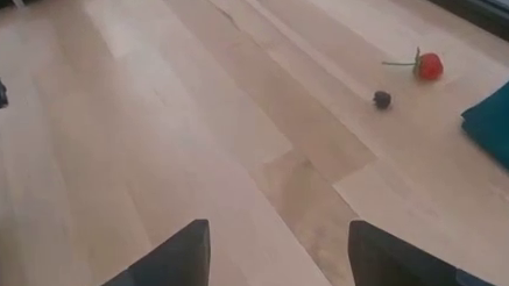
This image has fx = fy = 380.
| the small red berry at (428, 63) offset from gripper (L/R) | Right: 0.15 metres. |
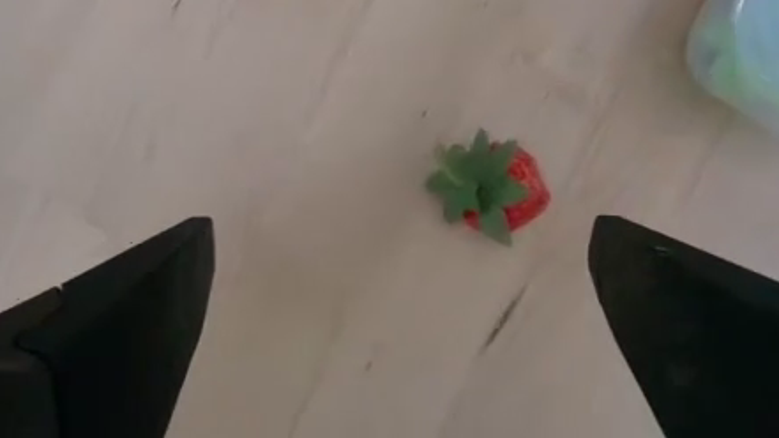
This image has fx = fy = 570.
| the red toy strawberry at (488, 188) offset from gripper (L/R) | Right: 0.04 metres. |
